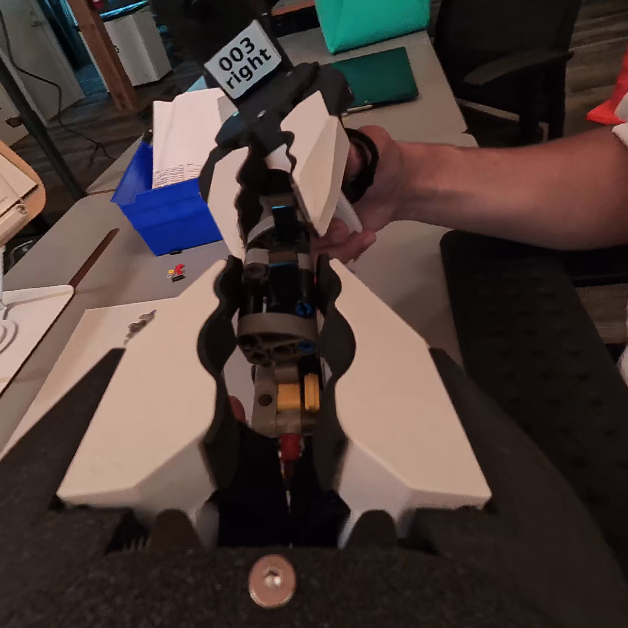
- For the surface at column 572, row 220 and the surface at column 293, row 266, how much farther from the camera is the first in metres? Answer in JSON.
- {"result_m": 0.230}
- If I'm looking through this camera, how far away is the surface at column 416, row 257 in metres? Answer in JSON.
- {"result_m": 0.455}
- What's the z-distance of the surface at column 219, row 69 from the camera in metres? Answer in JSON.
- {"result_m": 0.231}
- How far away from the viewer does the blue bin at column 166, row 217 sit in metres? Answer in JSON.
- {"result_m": 0.511}
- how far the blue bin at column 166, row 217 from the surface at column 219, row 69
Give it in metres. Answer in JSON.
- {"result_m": 0.315}
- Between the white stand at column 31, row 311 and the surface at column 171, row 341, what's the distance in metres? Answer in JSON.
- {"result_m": 0.550}
